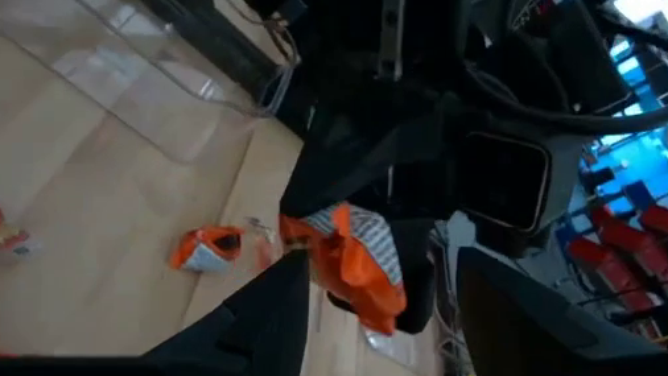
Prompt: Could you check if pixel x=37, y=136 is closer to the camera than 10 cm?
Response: Nope

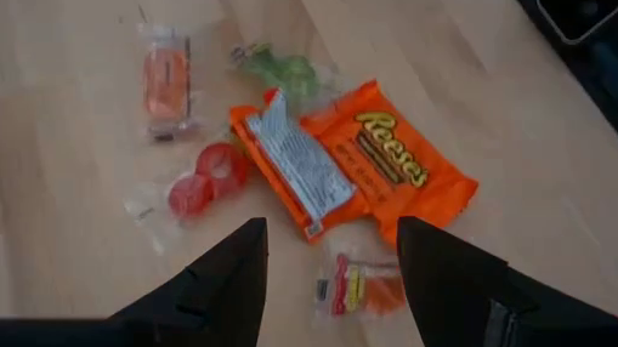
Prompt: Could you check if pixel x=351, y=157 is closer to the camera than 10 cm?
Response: Nope

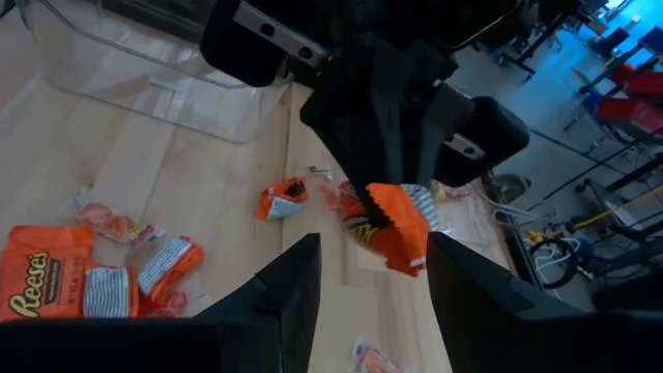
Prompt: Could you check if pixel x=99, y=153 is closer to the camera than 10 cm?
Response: Nope

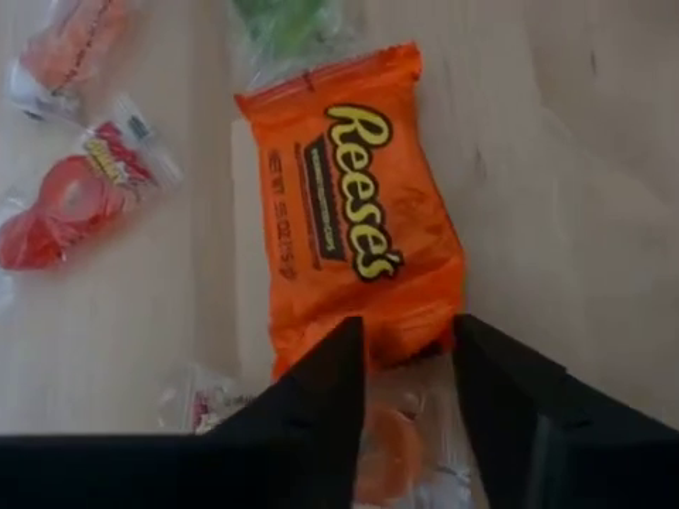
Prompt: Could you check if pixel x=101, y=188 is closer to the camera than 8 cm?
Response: Nope

